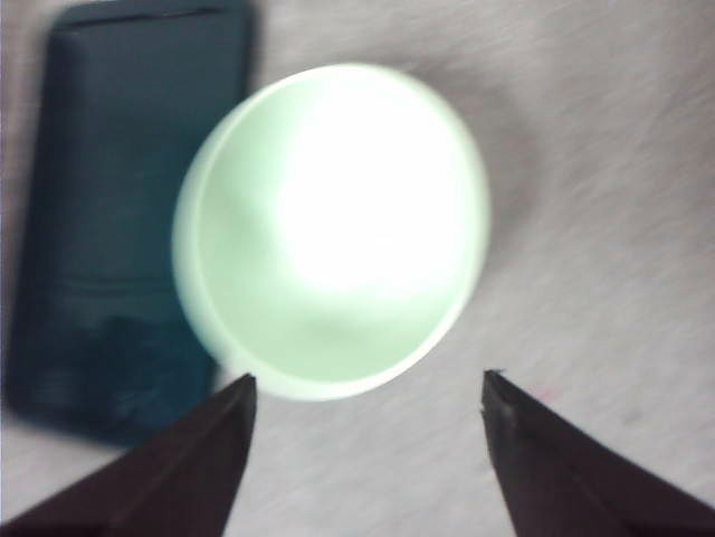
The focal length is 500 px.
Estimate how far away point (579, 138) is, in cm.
23.5
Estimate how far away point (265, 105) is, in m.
0.229
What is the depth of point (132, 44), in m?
0.313
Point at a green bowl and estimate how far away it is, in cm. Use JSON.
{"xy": [331, 220], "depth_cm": 27.3}
